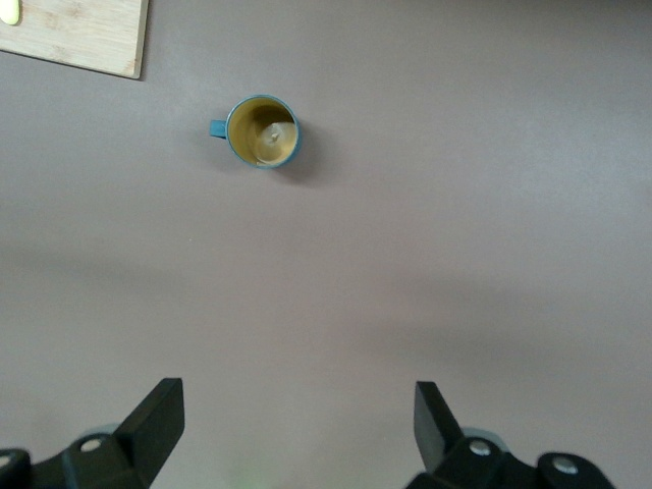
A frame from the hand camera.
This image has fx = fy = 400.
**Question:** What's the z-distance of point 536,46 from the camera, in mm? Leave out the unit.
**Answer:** 511

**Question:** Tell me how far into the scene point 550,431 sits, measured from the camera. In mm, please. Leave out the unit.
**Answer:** 615

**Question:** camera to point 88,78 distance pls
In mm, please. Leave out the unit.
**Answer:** 527

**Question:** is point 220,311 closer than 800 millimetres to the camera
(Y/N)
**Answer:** Y.

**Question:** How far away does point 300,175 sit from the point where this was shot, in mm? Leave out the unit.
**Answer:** 548

